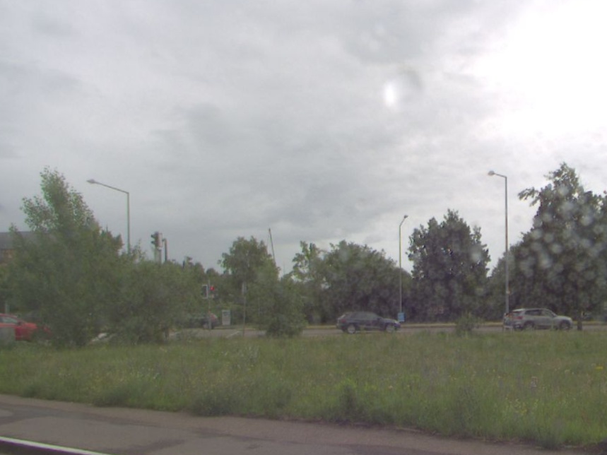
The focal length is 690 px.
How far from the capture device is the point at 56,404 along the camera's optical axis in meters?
11.4

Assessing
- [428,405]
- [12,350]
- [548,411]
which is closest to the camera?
[548,411]

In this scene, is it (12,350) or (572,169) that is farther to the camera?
(572,169)

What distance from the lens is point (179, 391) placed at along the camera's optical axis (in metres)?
11.2

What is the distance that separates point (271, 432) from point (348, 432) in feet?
3.20

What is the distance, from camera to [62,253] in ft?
83.0

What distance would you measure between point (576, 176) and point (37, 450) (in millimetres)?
42024

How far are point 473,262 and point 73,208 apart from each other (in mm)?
48140

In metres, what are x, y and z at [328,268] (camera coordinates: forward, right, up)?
(65.02, 2.40, -3.67)

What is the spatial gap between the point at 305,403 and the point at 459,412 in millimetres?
2366

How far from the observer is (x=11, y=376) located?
48.3ft

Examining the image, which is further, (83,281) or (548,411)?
(83,281)

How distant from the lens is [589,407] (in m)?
7.95

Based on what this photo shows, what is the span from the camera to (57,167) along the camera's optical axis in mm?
26614

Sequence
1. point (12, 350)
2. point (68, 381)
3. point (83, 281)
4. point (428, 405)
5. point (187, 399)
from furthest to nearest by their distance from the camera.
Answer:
point (83, 281)
point (12, 350)
point (68, 381)
point (187, 399)
point (428, 405)

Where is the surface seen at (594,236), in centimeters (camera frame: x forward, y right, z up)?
(4137, 1814, -39)

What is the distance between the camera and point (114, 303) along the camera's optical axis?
83.8ft

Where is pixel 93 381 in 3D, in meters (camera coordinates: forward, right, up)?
(12.13, -3.45, -2.51)

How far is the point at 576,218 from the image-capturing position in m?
42.0

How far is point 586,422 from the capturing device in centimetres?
632

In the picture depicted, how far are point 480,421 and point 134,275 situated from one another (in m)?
20.4

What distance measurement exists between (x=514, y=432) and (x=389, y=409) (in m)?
1.76

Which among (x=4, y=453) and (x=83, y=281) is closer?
(x=4, y=453)
